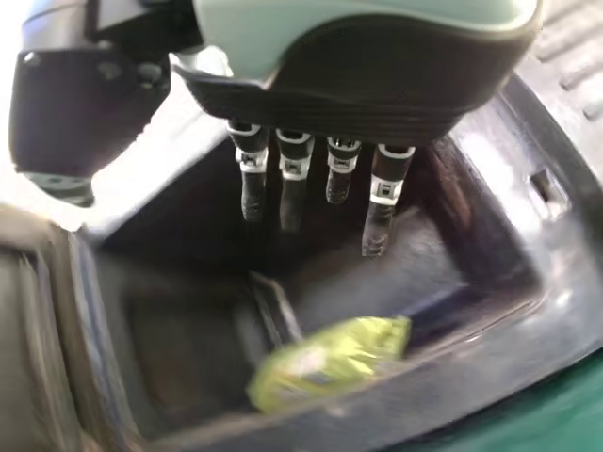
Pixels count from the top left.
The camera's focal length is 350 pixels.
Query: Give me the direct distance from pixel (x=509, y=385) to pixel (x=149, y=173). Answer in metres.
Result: approx. 0.283 metres
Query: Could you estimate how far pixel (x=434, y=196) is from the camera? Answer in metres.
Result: approx. 0.436 metres
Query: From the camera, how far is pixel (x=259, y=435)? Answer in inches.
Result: approx. 6.9 inches
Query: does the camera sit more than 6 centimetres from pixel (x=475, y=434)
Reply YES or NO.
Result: YES
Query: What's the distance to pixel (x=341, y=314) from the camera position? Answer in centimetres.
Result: approx. 47.5 centimetres
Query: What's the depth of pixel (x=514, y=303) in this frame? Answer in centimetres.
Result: approx. 15.2 centimetres
